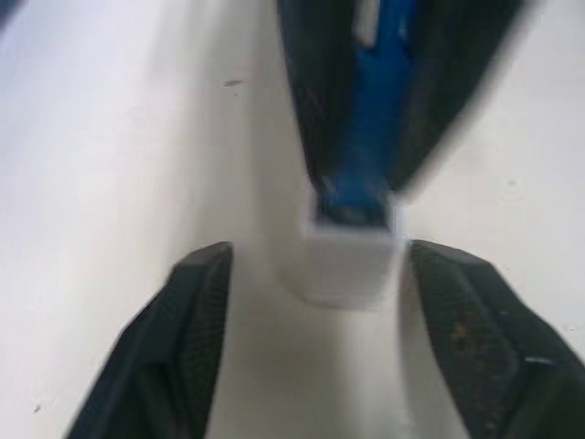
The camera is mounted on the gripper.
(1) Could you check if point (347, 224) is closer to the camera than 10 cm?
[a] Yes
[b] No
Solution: [a] Yes
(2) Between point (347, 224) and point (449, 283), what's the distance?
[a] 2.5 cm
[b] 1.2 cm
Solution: [a] 2.5 cm
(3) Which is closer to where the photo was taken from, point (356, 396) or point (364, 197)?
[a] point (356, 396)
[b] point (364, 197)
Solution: [b] point (364, 197)
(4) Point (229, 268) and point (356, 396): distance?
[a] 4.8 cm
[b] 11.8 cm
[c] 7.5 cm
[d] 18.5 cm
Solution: [a] 4.8 cm
